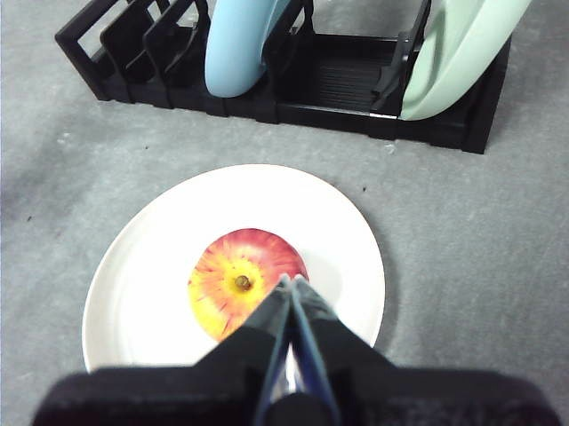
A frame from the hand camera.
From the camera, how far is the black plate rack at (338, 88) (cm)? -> 38.4 cm
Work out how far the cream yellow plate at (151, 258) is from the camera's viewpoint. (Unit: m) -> 0.306 m
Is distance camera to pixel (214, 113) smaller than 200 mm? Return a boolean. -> false
